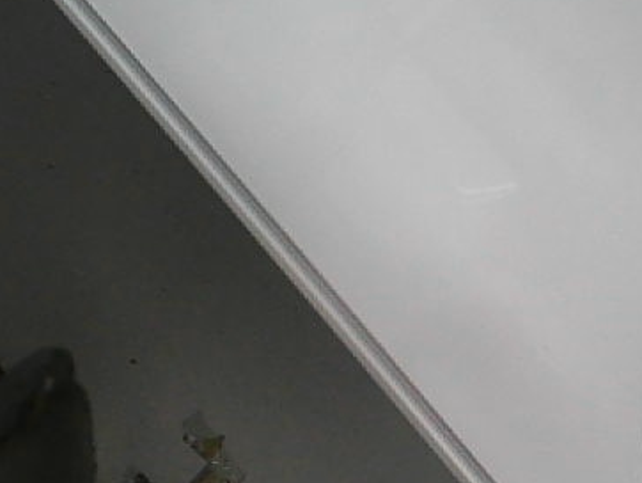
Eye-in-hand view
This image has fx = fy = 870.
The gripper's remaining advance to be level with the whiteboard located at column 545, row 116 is 23.3cm.
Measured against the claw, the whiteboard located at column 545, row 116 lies right.
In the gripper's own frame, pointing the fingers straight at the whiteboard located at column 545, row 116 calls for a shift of 7.2cm to the right and 3.2cm down.
